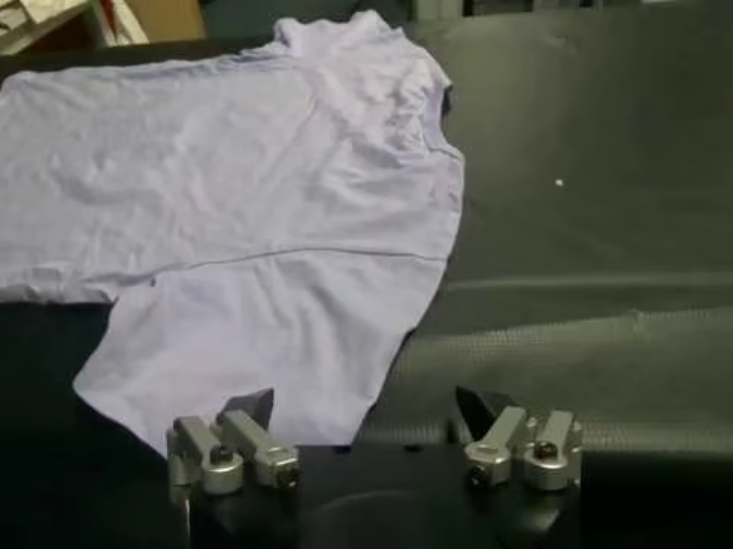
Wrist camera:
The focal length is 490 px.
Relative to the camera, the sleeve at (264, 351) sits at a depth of 0.28 metres.
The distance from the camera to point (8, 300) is 0.33 metres.
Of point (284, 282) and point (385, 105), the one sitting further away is point (385, 105).
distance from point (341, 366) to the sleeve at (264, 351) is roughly 0.05 metres
